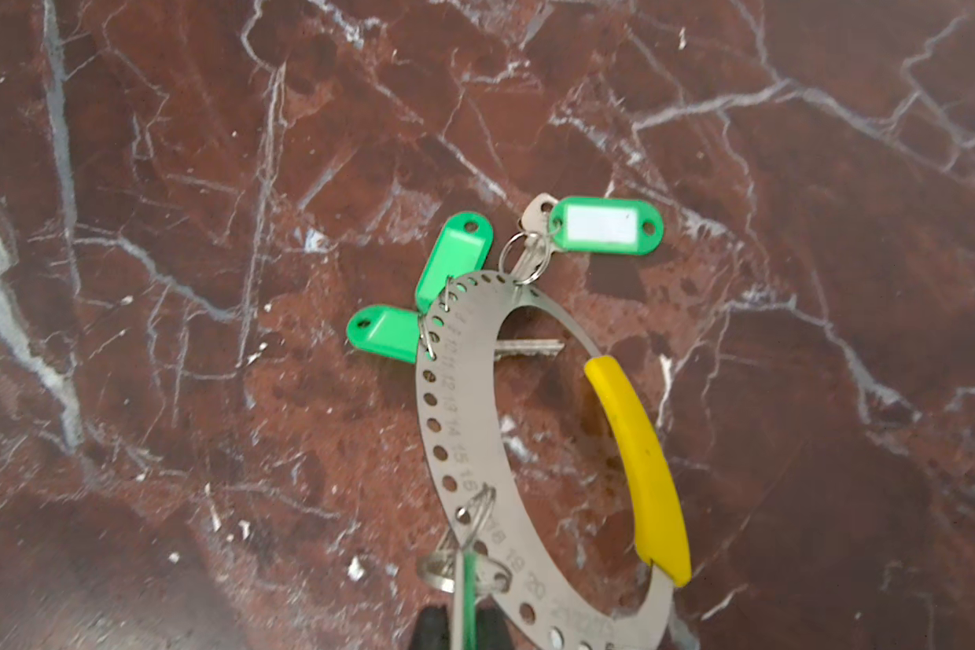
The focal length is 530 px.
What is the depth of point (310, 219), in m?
0.23
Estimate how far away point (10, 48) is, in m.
0.26
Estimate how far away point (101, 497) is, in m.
0.20
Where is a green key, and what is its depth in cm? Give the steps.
Position in the image: (617, 227)
Edge pixels: (549, 222), (663, 229)
Apparent span = √((663 − 549)² + (229 − 222)²) = 114 px
Actual span ≈ 5.0 cm
Distance from the camera = focal length × actual span / apparent span = 530 × 5.0 / 114 = 23.2 cm
